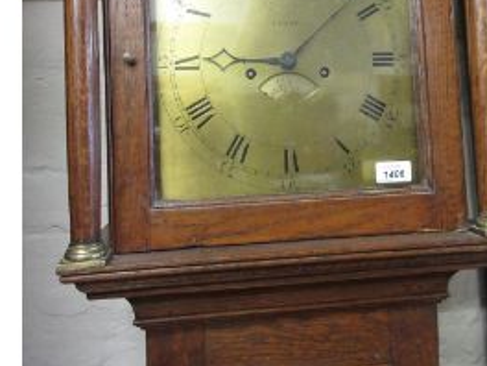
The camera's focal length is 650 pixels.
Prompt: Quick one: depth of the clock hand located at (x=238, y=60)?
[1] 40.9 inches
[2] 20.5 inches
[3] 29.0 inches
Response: [3]

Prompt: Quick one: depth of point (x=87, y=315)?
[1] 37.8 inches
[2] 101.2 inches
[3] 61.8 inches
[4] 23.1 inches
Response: [1]

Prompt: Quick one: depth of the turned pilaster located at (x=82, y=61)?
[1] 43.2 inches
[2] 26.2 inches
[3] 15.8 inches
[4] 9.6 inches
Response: [2]

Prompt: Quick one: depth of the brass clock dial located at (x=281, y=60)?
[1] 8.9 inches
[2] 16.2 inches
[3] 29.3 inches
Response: [3]

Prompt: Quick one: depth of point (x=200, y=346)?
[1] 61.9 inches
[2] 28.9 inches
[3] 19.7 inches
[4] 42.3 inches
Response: [2]

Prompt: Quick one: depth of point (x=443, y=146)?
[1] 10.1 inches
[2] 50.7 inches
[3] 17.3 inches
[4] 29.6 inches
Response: [4]

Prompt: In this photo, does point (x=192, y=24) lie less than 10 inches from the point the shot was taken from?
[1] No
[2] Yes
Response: [1]

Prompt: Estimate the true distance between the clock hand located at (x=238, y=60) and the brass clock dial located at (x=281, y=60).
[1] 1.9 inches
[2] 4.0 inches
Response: [1]

